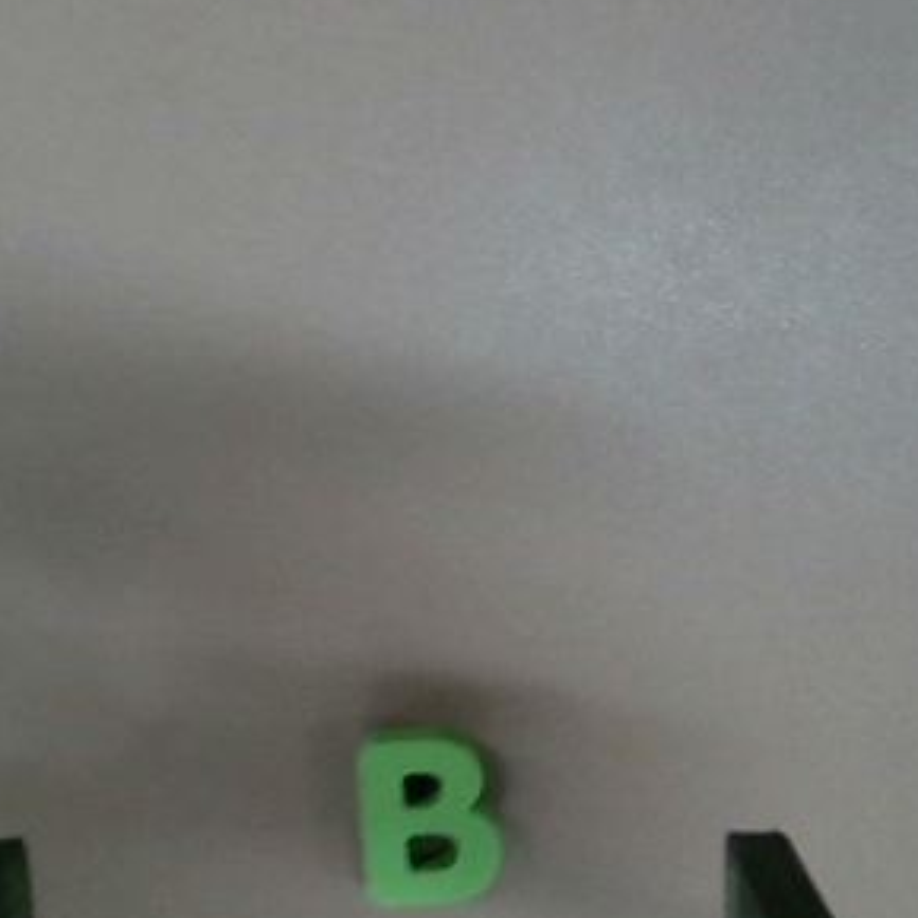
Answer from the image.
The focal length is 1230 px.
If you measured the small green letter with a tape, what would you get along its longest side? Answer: 3.3 centimetres
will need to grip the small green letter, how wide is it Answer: 2.3 centimetres
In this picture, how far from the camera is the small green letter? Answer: 22.3 centimetres
